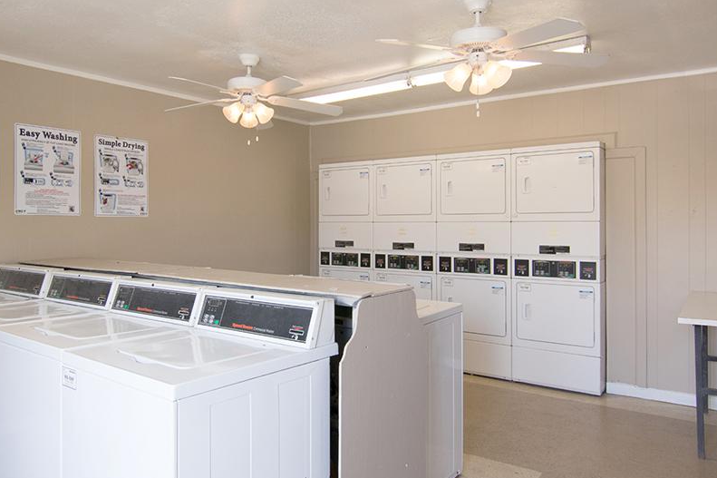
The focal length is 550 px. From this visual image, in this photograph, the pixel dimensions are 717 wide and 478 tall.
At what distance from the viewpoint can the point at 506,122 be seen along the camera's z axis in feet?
16.6

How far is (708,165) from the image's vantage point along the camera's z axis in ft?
14.0

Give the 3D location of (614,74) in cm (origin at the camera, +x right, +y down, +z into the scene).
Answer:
(198, -128, 438)

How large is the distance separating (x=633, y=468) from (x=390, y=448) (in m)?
1.81

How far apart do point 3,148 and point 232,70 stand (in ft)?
5.48

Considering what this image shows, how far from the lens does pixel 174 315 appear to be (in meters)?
2.31

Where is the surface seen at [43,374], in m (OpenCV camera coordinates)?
(-1.14, 0.48, 1.93)

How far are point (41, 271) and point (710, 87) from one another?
4798mm

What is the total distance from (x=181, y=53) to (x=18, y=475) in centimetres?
269

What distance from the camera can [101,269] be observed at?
2967mm

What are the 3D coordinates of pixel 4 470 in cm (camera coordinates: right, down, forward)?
(-142, 92, 215)

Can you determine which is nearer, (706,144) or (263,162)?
(706,144)

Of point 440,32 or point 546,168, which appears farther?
point 546,168

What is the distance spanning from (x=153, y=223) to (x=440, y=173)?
259cm

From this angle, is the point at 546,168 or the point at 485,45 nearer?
the point at 485,45

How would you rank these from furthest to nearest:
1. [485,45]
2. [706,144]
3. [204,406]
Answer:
1. [706,144]
2. [485,45]
3. [204,406]

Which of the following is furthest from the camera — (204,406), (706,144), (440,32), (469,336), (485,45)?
(469,336)

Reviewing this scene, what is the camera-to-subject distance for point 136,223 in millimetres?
4417

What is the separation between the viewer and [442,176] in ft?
16.7

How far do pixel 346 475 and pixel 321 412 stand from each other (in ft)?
0.81

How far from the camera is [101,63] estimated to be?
3.85 meters

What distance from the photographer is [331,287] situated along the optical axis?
222 cm

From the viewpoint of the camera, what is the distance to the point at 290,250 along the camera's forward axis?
6.00 meters
